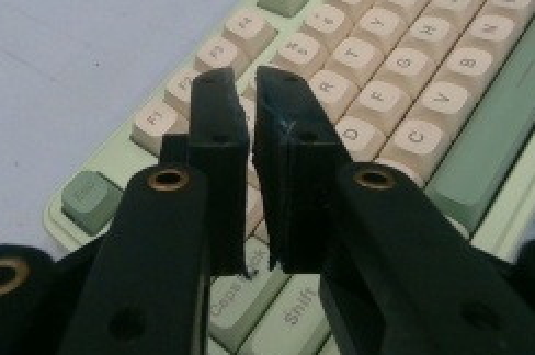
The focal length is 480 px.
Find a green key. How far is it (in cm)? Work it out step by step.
Position in the image: (90, 196)
Opposite edges: (74, 220), (105, 180)
Apparent span = √((105 - 74)² + (220 - 180)²) = 51 px
Physical span ≈ 1.8 cm
Distance = focal length × physical span / apparent span = 480 × 1.8 / 51 = 16.9 cm
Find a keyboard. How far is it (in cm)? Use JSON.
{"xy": [450, 5], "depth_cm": 18.7}
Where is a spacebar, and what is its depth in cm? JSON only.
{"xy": [465, 180], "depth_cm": 14.7}
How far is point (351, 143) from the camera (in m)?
0.162
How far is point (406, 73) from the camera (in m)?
0.173
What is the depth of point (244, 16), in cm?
20.2
